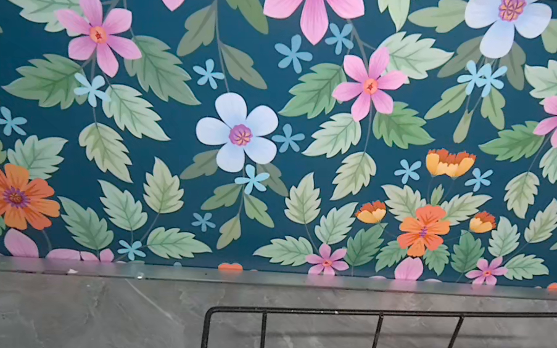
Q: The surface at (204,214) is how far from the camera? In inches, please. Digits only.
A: 20.5
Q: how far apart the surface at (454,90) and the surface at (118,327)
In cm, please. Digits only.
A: 43.6
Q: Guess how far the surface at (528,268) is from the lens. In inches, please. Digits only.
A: 22.1
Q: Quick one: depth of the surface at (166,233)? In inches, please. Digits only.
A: 21.1
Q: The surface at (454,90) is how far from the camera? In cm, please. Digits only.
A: 43.0
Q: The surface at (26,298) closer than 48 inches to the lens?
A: yes
